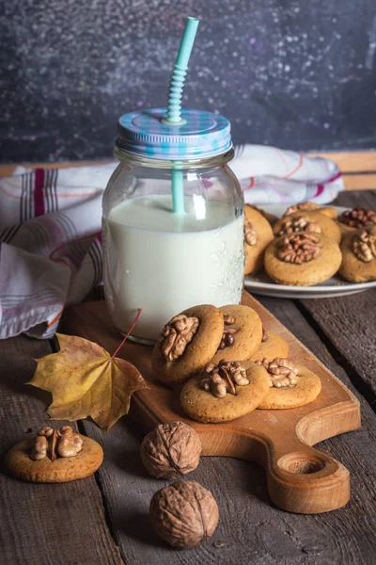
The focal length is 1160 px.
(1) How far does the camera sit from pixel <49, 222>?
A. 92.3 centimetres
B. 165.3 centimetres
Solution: A
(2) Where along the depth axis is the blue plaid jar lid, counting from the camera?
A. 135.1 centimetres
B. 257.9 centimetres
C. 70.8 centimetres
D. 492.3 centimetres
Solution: C
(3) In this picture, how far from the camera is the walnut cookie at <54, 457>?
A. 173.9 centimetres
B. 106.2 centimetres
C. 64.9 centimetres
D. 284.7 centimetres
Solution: C
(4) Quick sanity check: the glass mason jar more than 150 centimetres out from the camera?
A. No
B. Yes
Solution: A
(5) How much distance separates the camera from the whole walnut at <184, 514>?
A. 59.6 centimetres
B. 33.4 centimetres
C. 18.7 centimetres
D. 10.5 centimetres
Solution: A
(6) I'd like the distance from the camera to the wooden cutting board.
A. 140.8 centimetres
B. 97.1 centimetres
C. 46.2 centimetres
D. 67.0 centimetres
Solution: D
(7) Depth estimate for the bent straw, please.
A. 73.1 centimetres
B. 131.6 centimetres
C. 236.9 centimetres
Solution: A
